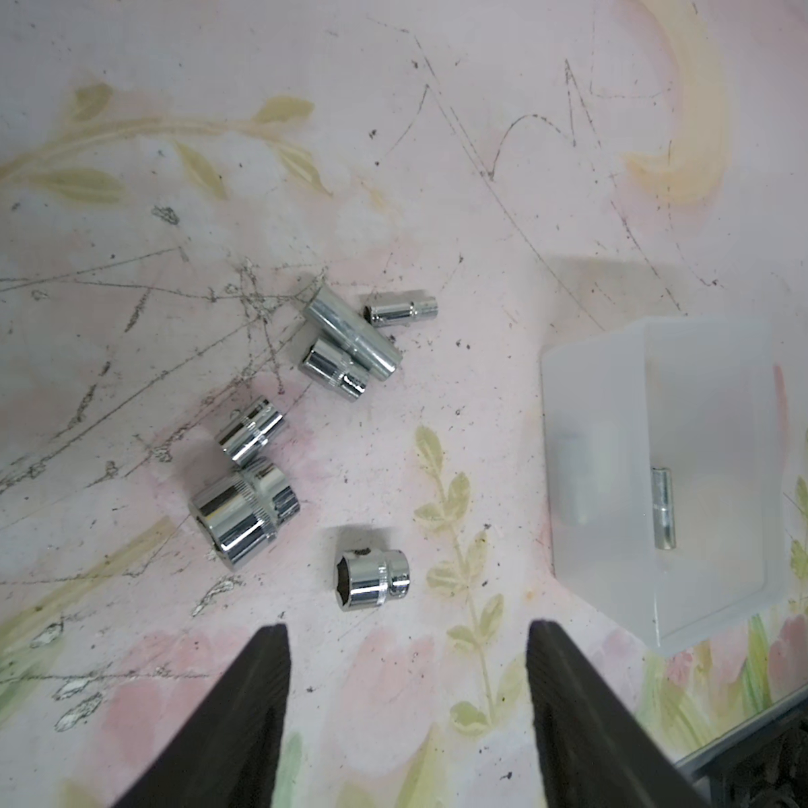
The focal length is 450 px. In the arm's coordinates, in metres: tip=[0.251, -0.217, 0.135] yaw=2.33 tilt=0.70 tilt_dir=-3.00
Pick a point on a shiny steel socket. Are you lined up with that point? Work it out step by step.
Shiny steel socket: pixel (374, 576)
Going straight down, the gripper lands at: (288, 536)
Error right in the image ~ 0.032 m
Error up in the image ~ -0.015 m
Image right, in the arm's axes = (cos(yaw), sin(yaw)) = (cos(2.33), sin(2.33)) = (-0.688, 0.725)
Image up, in the arm's axes = (-sin(yaw), cos(yaw)) = (-0.725, -0.688)
Move = error right * image right + error up * image up = 0.032 * (-0.688, 0.725) + (-0.015) * (-0.725, -0.688) = (-0.011, 0.034) m
New position = tip + move = (0.251, -0.217) + (-0.011, 0.034) = (0.240, -0.183) m
Length of the move = sqrt((-0.011)**2 + 0.034**2) = 0.036 m
Lined up (within 0.02 m)? 0.036 >= 0.02, so no
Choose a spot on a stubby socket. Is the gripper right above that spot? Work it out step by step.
Stubby socket: pixel (257, 422)
Going straight down, the gripper lands at: (288, 536)
Error right in the image ~ -0.017 m
Error up in the image ~ 0.046 m
Image right, in the arm's axes = (cos(yaw), sin(yaw)) = (cos(2.33), sin(2.33)) = (-0.688, 0.725)
Image up, in the arm's axes = (-sin(yaw), cos(yaw)) = (-0.725, -0.688)
Move = error right * image right + error up * image up = -0.017 * (-0.688, 0.725) + 0.046 * (-0.725, -0.688) = (-0.022, -0.044) m
New position = tip + move = (0.251, -0.217) + (-0.022, -0.044) = (0.229, -0.261) m
Length of the move = sqrt((-0.022)**2 + (-0.044)**2) = 0.049 m
Lined up (within 0.02 m)? 0.049 >= 0.02, so no
